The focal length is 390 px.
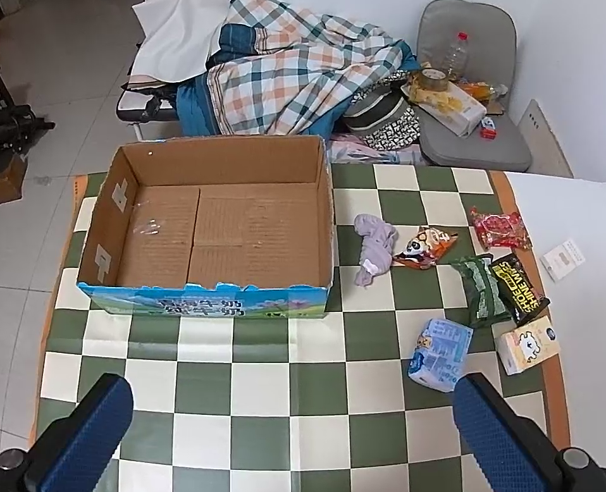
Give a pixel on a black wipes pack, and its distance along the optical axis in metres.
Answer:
[517, 288], 0.557 metres

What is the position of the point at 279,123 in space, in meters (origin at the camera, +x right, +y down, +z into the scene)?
(-0.068, -0.361, 1.106)

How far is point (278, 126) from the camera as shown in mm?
1111

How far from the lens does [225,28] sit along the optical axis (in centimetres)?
106.1

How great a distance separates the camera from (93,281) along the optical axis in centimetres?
48.5

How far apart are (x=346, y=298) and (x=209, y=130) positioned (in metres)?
0.86

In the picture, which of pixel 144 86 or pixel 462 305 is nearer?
pixel 462 305

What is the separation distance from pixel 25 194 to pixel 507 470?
6.700 feet

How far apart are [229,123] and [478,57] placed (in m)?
0.89

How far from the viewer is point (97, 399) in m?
0.09

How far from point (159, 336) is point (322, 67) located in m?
0.91

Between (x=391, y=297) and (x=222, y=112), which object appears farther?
(x=222, y=112)

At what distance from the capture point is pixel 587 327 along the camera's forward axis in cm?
54.6

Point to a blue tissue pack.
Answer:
(441,353)

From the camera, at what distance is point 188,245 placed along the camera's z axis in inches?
23.18

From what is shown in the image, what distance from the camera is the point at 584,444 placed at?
1.463 ft

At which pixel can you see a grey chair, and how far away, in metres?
(474, 142), 1.142 metres

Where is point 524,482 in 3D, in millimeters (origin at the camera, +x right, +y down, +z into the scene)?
(53, 55, 68)

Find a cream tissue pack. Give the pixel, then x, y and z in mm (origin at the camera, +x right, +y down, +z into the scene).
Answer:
(527, 348), at (339, 150, 501)

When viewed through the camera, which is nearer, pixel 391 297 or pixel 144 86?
pixel 391 297

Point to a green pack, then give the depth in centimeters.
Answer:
[479,289], 54.5 centimeters

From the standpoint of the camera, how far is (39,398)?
460 millimetres

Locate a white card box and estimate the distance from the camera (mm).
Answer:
(563, 260), 607 mm
